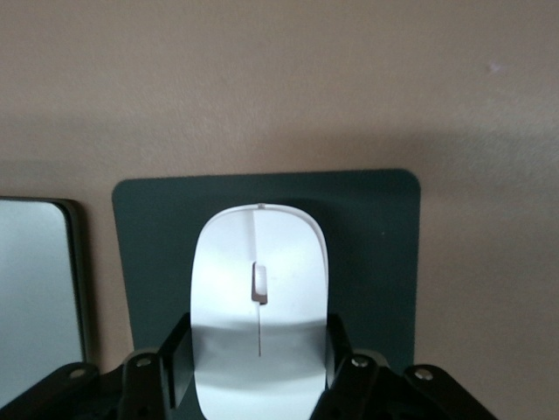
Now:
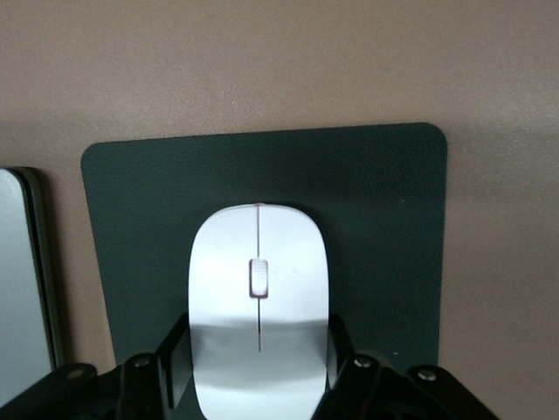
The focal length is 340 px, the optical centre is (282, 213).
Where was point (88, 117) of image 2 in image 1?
[120, 159]
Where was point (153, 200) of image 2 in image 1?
[173, 229]
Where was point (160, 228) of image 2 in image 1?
[178, 252]
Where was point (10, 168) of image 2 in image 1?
[54, 201]
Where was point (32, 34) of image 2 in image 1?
[76, 92]
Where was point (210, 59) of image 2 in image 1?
[222, 114]
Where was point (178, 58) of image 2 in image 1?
[196, 112]
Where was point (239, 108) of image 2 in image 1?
[247, 155]
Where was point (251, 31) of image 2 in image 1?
[257, 92]
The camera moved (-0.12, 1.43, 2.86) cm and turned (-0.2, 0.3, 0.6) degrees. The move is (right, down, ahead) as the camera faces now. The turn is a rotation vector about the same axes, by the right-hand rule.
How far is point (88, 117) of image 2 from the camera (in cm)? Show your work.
Same point in image 1: (120, 159)
Lens distortion: small
With the camera's turn undone = (120, 159) rotated by (0.2, -0.3, -0.6) degrees = (117, 159)
Parallax in y = 159 - 117 = 42 px
Pixels from centre = 159 - 213 = -54 px
Depth = (focal length * move down - pixels from centre * move ahead) / parallax = (340 * 1.43 - (-54) * 2.86) / 42 = (486.2 - (-154.44)) / 42 = 640.64 / 42 = 15.3 cm
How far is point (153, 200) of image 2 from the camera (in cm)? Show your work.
Same point in image 1: (173, 229)
Lens distortion: small
With the camera's turn undone = (173, 229) rotated by (0.2, -0.3, -0.6) degrees = (171, 229)
Parallax in y = 229 - 200 = 29 px
Pixels from centre = 229 - 213 = 16 px
Depth = (focal length * move down - pixels from centre * move ahead) / parallax = (340 * 1.43 - 16 * 2.86) / 29 = (486.2 - 45.76) / 29 = 440.44 / 29 = 15.2 cm
